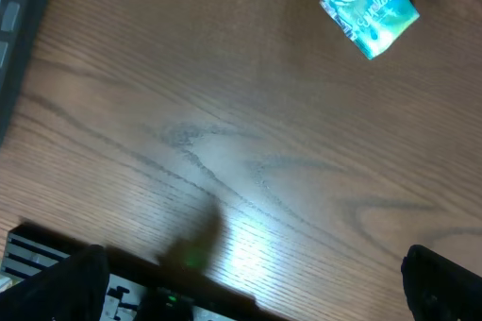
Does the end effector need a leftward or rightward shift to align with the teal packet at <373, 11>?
right
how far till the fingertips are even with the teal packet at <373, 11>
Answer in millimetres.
226
